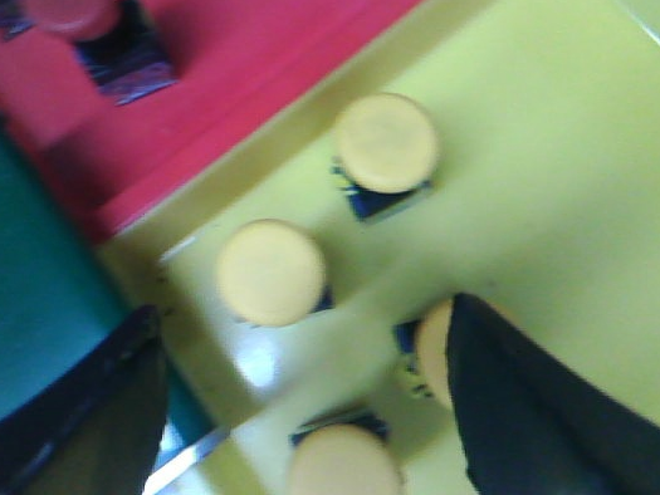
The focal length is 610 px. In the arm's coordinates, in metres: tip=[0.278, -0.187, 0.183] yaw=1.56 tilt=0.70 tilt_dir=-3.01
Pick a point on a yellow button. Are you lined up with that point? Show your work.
Yellow button: at (387, 142)
Where the gripper would land, going straight down: (358, 370)
Gap right in the image ≈ 0.019 m
Gap up in the image ≈ 0.076 m
Image right, in the arm's axes = (cos(yaw), sin(yaw)) = (cos(1.56), sin(1.56)) = (0.011, 1.000)
Image up, in the arm's axes = (-sin(yaw), cos(yaw)) = (-1.000, 0.011)
Move = gap right · image right + gap up · image up = 0.019 · (0.011, 1.000) + 0.076 · (-1.000, 0.011) = (-0.076, 0.020) m
New position = tip + move = (0.278, -0.187) + (-0.076, 0.020) = (0.202, -0.167) m
Length of the move = √((-0.076)² + 0.020²) = 0.079 m
Lined up (within 0.02 m)? 0.079 ≥ 0.02, so no
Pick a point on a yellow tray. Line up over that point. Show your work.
Yellow tray: at (555, 64)
Where the gripper would land, going straight down: (358, 370)
Gap right in the image ≈ 0.105 m
Gap up in the image ≈ 0.139 m
Image right, in the arm's axes = (cos(yaw), sin(yaw)) = (cos(1.56), sin(1.56)) = (0.011, 1.000)
Image up, in the arm's axes = (-sin(yaw), cos(yaw)) = (-1.000, 0.011)
Move = gap right · image right + gap up · image up = 0.105 · (0.011, 1.000) + 0.139 · (-1.000, 0.011) = (-0.138, 0.107) m
New position = tip + move = (0.278, -0.187) + (-0.138, 0.107) = (0.140, -0.080) m
Length of the move = √((-0.138)² + 0.107²) = 0.175 m
Lined up before moving (within 0.02 m)? 0.175 ≥ 0.02, so no
